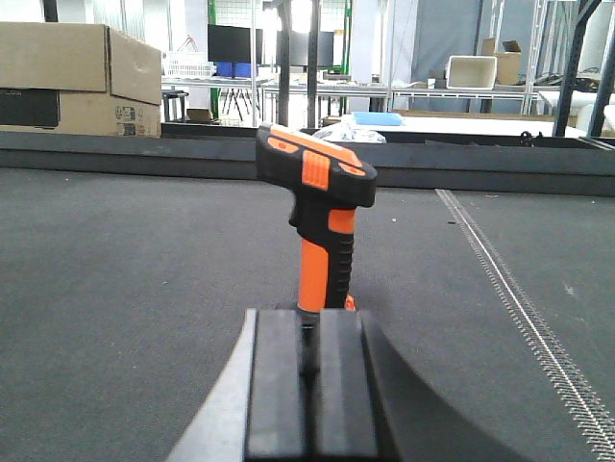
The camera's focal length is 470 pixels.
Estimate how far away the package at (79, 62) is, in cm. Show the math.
Real span: about 21.5 cm
Edges: (78, 133), (81, 24)
Span in pixels = sqrt((81 - 78)^2 + (133 - 24)^2) = 109 px
Depth = focal length * real span / span in pixels = 470 * 21.5 / 109 = 92.7 cm
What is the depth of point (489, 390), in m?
0.37
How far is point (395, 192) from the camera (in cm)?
90.5
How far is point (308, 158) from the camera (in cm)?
35.5
